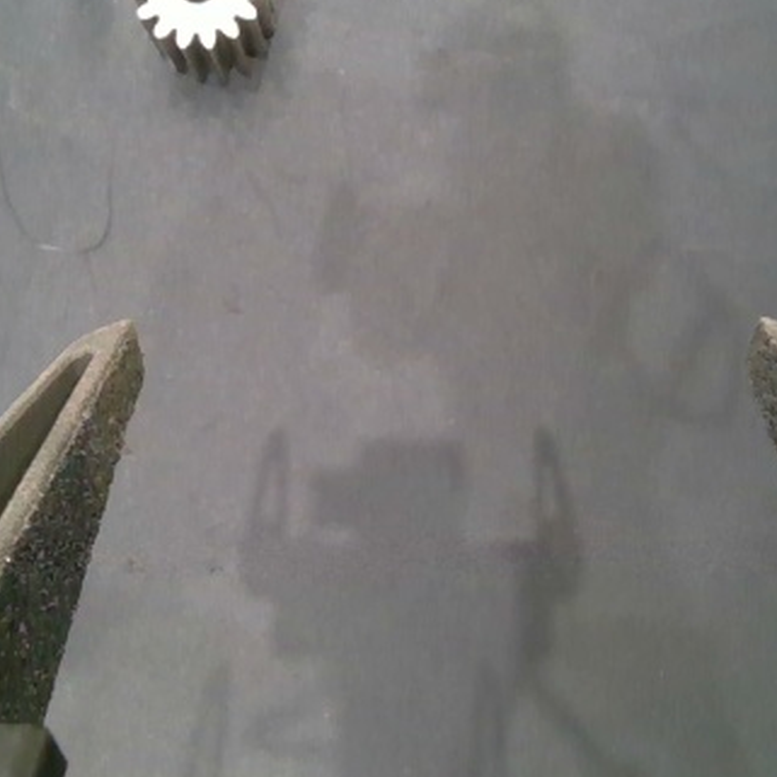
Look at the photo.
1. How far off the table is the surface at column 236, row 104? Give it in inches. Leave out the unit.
0.0
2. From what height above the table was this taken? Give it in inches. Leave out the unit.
12.4
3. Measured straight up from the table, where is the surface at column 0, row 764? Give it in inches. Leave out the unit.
10.0
